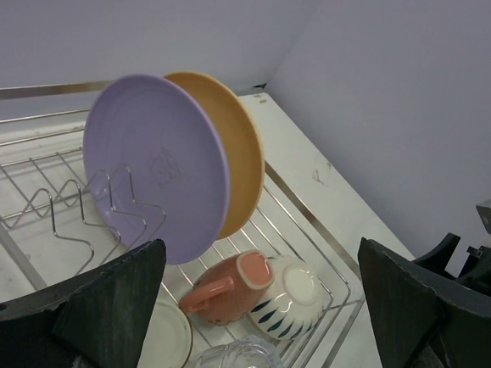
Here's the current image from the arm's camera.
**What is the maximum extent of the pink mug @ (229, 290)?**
~9.6 cm

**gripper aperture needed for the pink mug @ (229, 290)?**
~6.3 cm

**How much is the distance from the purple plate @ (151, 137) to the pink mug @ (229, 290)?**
~18.1 cm

